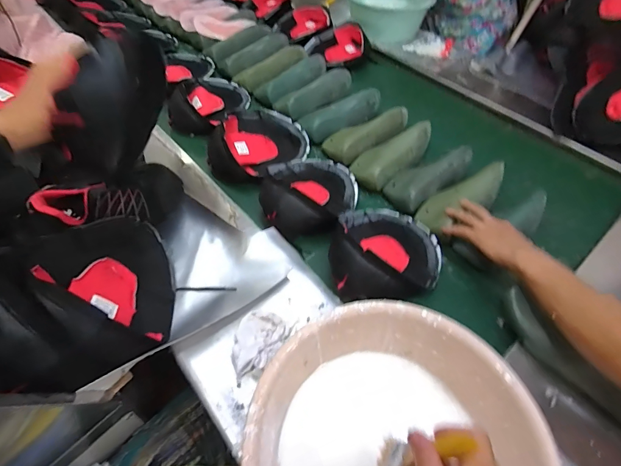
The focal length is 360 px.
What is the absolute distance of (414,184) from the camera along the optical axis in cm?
78.8

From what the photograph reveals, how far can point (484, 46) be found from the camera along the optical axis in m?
1.302

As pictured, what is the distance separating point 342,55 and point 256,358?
1.060 meters

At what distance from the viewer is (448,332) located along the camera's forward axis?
1.467 ft

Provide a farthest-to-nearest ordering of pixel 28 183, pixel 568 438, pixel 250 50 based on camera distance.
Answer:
1. pixel 250 50
2. pixel 28 183
3. pixel 568 438

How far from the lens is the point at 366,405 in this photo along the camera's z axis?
19.85 inches

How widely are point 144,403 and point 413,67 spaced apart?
1.230m

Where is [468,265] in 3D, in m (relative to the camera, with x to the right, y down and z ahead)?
(0.309, 0.063, 0.705)

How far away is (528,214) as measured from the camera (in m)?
0.712

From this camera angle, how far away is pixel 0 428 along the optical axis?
0.431 meters

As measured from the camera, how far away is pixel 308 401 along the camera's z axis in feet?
1.707

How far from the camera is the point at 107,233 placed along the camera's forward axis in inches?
20.86

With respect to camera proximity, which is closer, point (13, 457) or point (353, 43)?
point (13, 457)

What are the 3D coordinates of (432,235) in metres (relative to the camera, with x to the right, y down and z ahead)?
(0.244, 0.004, 0.722)

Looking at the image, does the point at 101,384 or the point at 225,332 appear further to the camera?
the point at 225,332

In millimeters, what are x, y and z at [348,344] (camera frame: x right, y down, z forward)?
(51, 150, 486)

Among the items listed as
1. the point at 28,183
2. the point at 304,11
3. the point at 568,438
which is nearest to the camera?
the point at 568,438

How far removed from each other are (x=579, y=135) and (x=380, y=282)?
74.8cm

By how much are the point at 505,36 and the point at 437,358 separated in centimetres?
135.2

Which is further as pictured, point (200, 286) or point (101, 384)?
point (200, 286)

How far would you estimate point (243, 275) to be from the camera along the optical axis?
2.003 feet

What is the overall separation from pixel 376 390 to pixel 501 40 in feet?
4.596

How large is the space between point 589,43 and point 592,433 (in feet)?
3.328
